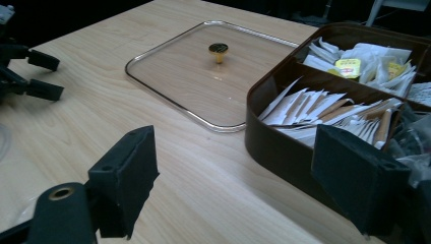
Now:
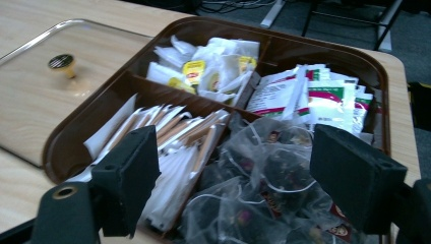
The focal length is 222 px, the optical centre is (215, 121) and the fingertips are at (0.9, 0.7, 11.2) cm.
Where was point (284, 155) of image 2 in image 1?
out of view
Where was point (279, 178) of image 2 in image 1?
out of view
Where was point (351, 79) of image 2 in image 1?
out of view
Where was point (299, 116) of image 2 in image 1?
out of view
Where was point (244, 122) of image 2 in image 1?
[418, 113]
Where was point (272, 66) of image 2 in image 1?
[421, 76]
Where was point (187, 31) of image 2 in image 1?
[336, 34]
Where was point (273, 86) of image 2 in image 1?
out of view
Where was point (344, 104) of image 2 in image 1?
out of view
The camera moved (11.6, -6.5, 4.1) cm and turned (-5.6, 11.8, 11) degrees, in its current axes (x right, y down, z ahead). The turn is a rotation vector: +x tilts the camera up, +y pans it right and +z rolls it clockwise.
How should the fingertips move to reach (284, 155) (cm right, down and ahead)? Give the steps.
In image 1: out of view, so can't triangulate
Depth by eye ≈ 16.7 cm
Right of the camera = (x - centre x) × depth / focal length = (284 - 215) × 16.7 / 222 = 5.2 cm
Down from the camera = (y - centre y) × depth / focal length = (155 - 121) × 16.7 / 222 = 2.6 cm
From the fingertips = (right, down, depth) - fingertips = (5.2, 2.6, 16.7) - (0.9, 0.7, 11.2) = (4.3, 1.9, 5.5) cm
Would closing now pinch that exact spot? no
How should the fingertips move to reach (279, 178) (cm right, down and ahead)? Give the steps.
In image 1: out of view, so can't triangulate
Depth by eye ≈ 16.4 cm
Right of the camera = (x - centre x) × depth / focal length = (279 - 215) × 16.4 / 222 = 4.7 cm
Down from the camera = (y - centre y) × depth / focal length = (178 - 121) × 16.4 / 222 = 4.2 cm
From the fingertips = (right, down, depth) - fingertips = (4.7, 4.2, 16.4) - (0.9, 0.7, 11.2) = (3.8, 3.5, 5.2) cm
Would closing now pinch that exact spot? no
